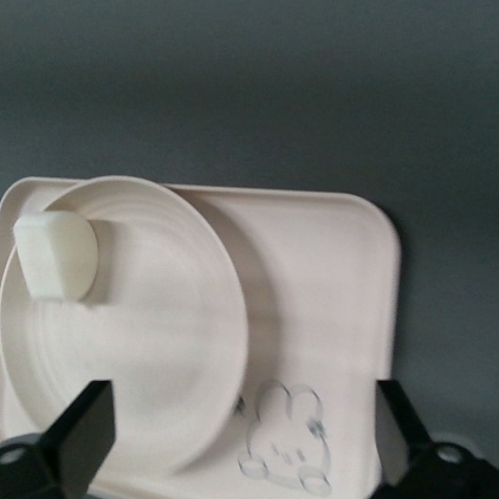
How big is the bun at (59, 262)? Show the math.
Real span ≈ 6.0 cm
Edge pixels: (51, 212), (66, 301)
Span in pixels = √((66 - 51)² + (301 - 212)²) = 90 px
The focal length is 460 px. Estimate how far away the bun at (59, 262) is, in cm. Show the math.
Depth = focal length · real span / span in pixels = 460 · 6.0 / 90 = 30.7 cm
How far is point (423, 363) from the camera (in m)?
0.266
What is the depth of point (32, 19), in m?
0.368
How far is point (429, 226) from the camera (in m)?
0.267
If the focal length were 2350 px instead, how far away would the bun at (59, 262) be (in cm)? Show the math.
Depth = focal length · real span / span in pixels = 2350 · 6.0 / 90 = 156.7 cm
